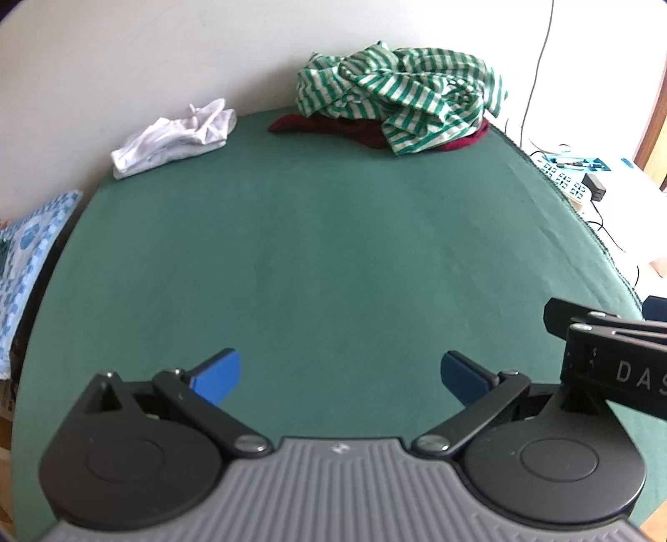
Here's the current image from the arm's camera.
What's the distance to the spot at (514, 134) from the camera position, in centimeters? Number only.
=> 64.8
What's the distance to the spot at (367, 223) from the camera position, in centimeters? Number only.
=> 33.3
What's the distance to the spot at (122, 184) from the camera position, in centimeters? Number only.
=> 45.1
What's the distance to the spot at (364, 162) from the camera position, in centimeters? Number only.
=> 40.7
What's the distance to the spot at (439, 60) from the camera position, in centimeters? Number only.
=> 41.5
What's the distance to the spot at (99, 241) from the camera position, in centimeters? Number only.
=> 35.9
